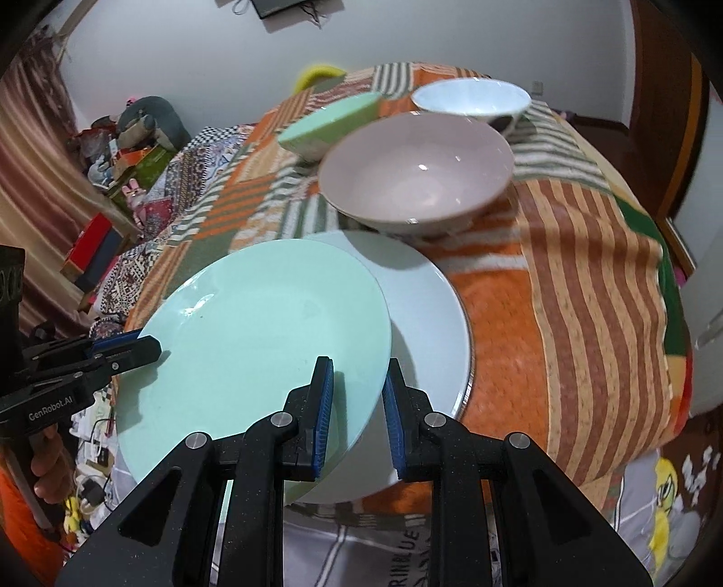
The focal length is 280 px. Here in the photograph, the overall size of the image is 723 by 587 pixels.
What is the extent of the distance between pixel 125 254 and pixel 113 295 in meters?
0.171

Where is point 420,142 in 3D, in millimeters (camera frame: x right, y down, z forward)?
(64, -152, 233)

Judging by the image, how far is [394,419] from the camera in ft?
0.277

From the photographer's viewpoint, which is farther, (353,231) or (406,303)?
(353,231)

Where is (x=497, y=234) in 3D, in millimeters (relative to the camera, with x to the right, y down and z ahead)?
(108, -49, 186)

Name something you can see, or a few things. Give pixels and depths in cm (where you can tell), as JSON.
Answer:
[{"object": "patchwork cloth-covered table", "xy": [564, 280], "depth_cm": 16.5}, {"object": "round mint-green glass plate", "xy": [262, 339]}, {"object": "pale pink ceramic bowl", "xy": [420, 171], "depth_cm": 24.3}]

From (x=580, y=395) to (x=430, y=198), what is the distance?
195 millimetres

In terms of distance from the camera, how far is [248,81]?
1126 millimetres

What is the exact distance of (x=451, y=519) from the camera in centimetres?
4.2

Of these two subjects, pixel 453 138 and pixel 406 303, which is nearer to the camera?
pixel 406 303

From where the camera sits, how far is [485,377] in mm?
154

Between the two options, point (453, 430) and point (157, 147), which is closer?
point (453, 430)

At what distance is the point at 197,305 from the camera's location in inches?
7.04

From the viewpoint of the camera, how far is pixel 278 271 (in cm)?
17.3

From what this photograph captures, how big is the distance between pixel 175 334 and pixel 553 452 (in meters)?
0.259

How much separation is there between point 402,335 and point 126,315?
0.817 metres

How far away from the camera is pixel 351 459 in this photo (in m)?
0.141

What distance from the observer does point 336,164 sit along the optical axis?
9.05 inches
